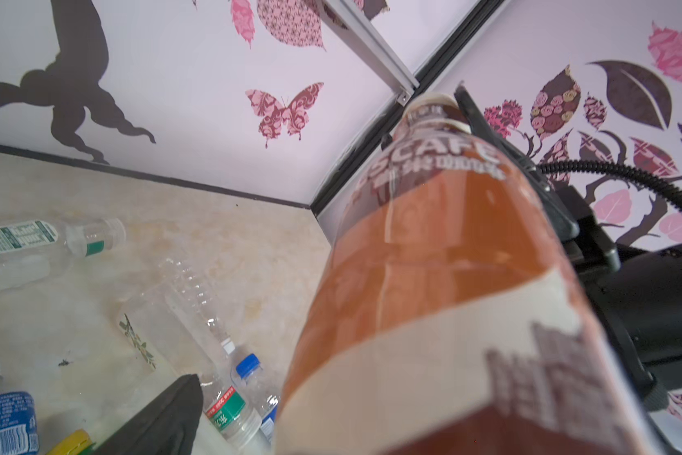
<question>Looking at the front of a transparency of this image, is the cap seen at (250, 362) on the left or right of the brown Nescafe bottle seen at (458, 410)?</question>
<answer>left</answer>
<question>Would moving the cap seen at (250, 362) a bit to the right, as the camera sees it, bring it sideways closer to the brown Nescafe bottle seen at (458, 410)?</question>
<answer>yes</answer>
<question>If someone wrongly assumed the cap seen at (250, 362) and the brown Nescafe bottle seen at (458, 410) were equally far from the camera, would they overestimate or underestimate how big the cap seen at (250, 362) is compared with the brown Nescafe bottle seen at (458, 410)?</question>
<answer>underestimate</answer>
